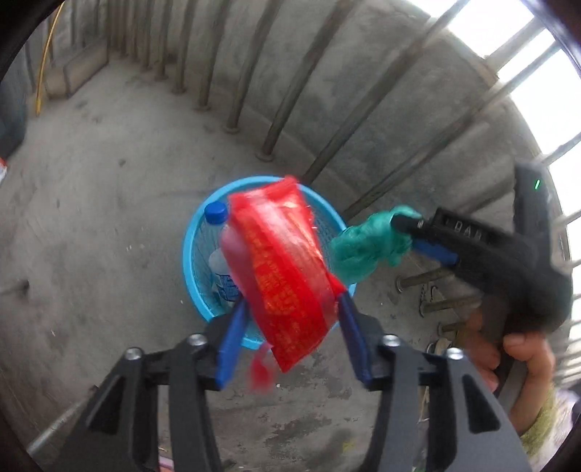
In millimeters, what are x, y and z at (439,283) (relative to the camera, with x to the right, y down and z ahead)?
(564, 150, 702)

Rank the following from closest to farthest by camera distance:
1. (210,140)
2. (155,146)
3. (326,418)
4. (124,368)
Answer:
1. (124,368)
2. (326,418)
3. (155,146)
4. (210,140)

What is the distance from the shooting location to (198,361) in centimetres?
6.9

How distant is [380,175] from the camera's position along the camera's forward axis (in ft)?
1.828

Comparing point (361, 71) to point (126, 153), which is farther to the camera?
point (126, 153)

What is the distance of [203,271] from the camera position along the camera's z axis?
11.44 inches

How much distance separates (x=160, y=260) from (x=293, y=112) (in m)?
0.517

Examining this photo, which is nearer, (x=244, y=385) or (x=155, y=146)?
(x=244, y=385)

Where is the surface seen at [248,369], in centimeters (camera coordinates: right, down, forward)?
(-9.0, 26.7, 41.5)

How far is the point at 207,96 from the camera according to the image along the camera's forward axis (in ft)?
1.791

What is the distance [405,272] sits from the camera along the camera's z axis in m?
0.677

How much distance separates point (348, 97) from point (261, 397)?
721 millimetres

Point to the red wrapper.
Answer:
[283,268]

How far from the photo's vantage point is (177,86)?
0.552m

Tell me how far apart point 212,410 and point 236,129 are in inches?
28.71

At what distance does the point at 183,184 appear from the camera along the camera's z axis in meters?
0.494

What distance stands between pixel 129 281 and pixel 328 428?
0.591 meters

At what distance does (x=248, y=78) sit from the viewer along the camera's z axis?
1.425 feet
